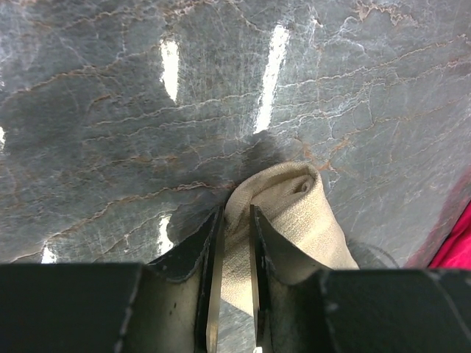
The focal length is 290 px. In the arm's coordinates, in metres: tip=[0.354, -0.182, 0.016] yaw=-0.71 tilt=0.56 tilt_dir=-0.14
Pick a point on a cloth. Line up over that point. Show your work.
Cloth: pixel (287, 190)
Going straight down, the gripper lands at: (236, 213)
Gap right in the image ≈ 0.030 m
Gap up in the image ≈ 0.007 m
Image right, in the arm's axes = (cos(yaw), sin(yaw)) = (cos(-0.71), sin(-0.71)) = (0.758, -0.652)
Image up, in the arm's axes = (-sin(yaw), cos(yaw)) = (0.652, 0.758)
Move = gap right * image right + gap up * image up = 0.030 * (0.758, -0.652) + 0.007 * (0.652, 0.758) = (0.027, -0.014) m
Target = tip + move = (0.354, -0.182) + (0.027, -0.014) = (0.381, -0.196) m
Distance to move = sqrt(0.027^2 + (-0.014)^2) = 0.030 m
Lined up already (within 0.02 m)? 0.030 >= 0.02, so no
